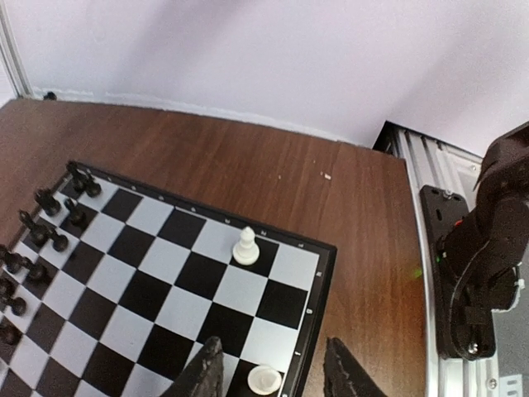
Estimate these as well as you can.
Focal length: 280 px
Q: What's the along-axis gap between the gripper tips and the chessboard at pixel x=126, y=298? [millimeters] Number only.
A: 69
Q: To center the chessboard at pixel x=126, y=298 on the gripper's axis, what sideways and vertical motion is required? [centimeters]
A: 10.8 to the left, then 4.7 down
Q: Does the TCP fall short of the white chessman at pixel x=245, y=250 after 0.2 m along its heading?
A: No.
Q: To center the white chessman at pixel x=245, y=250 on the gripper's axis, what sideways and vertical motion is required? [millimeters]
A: 22 to the left, then 25 down
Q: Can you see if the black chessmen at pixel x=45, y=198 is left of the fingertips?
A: Yes.
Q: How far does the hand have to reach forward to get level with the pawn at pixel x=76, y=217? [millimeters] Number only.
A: 118
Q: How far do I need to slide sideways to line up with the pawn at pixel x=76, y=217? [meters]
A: 0.175 to the left
